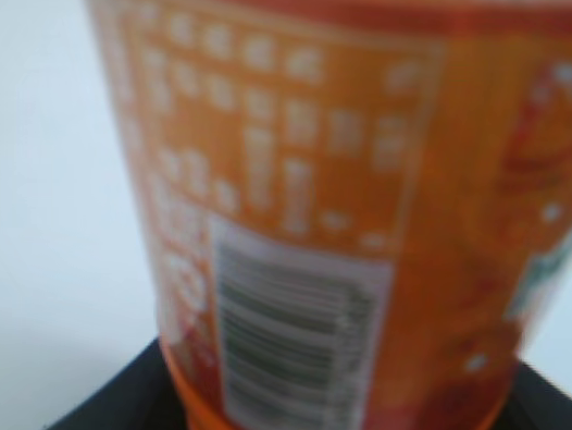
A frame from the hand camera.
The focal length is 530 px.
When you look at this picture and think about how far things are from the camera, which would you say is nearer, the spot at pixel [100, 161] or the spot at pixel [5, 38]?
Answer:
The spot at pixel [100, 161].
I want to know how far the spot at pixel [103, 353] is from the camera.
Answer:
18.2 centimetres.
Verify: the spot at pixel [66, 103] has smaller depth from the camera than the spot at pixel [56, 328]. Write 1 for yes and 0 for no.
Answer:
0
